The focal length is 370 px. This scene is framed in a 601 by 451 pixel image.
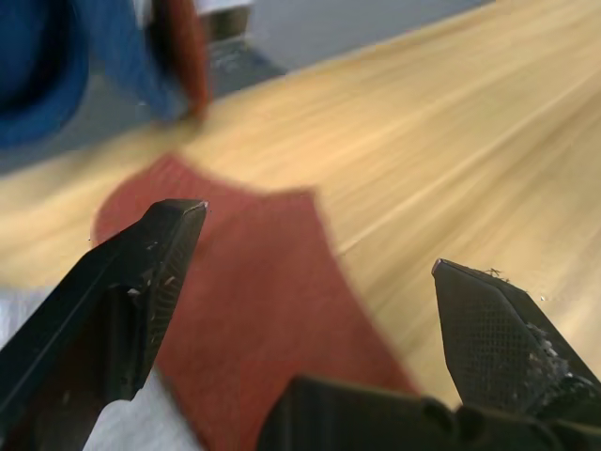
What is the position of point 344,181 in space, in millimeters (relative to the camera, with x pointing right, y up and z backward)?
(24, 24, -205)

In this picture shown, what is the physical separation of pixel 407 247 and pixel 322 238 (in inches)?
1.70

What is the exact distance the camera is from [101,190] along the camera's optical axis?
7.37 inches

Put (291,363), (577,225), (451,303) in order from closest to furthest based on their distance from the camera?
(451,303) → (291,363) → (577,225)

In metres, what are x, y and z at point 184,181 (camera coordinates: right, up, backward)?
(-0.062, 0.023, -0.195)

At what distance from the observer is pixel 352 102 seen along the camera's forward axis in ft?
0.80

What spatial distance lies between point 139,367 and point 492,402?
70mm

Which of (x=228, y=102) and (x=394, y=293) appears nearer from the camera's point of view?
(x=394, y=293)

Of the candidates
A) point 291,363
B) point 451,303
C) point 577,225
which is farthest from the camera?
point 577,225

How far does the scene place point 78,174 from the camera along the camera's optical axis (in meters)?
0.19

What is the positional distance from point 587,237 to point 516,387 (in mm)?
168

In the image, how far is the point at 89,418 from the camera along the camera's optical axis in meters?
0.06

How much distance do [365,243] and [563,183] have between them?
0.435 feet

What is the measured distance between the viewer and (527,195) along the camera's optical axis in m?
0.21

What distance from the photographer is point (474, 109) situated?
250 mm

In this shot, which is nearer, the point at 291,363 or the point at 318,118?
the point at 291,363

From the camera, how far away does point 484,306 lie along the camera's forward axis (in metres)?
0.08

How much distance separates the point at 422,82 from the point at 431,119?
1.66 inches

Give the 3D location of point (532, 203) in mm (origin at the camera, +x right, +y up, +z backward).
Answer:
(130, 12, -205)

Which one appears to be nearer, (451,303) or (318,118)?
(451,303)

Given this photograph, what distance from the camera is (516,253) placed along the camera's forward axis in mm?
186

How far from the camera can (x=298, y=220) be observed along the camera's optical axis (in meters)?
0.18

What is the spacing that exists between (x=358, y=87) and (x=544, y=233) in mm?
146
